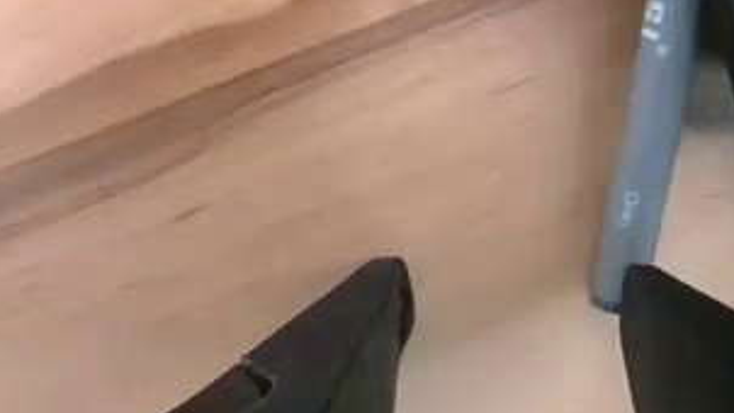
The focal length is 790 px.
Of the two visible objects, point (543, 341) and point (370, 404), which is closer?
point (370, 404)

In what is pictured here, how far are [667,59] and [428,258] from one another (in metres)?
0.041

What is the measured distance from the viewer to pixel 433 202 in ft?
0.342

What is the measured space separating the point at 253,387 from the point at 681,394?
1.83 inches

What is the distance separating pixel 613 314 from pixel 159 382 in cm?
6.2

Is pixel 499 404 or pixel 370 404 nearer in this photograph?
pixel 370 404

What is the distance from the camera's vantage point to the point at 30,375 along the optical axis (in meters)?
0.103

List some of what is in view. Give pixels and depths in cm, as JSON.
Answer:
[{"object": "grey pen", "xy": [642, 110], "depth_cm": 10.0}]

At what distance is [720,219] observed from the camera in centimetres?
10.9

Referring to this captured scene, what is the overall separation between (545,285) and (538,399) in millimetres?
17

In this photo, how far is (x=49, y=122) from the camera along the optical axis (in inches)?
3.79

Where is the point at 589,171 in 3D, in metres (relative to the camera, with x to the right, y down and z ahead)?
(0.031, -0.005, 0.106)

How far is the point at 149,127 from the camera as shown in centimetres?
9.8

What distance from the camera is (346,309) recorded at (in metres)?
0.090

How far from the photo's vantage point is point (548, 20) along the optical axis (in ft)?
0.330

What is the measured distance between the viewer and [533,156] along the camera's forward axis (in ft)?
0.342

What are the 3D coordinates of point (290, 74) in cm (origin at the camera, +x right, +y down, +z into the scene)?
(-0.9, -1.6, 9.8)
